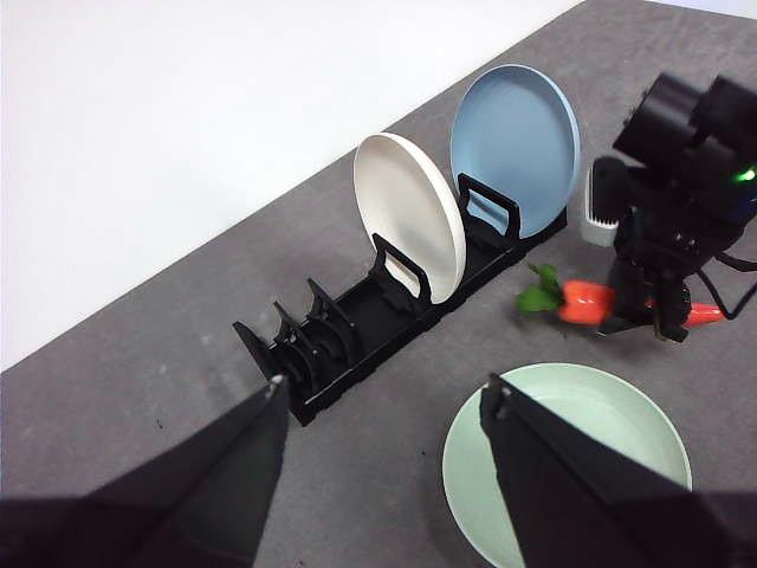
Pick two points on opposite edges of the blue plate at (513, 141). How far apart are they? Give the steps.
Actual size ≈ 14.4 cm
Edge pixels: (487, 184), (561, 92)
Size in pixels = √((561 - 487)² + (184 - 92)²) = 118 px
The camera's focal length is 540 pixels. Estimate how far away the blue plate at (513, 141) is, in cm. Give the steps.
Distance = focal length × actual size / size in pixels = 540 × 14.4 / 118 = 65.9 cm
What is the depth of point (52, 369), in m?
0.767
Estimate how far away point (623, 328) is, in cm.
51.2
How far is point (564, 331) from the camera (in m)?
0.579
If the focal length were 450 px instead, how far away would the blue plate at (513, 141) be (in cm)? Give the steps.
Distance = focal length × actual size / size in pixels = 450 × 14.4 / 118 = 54.9 cm
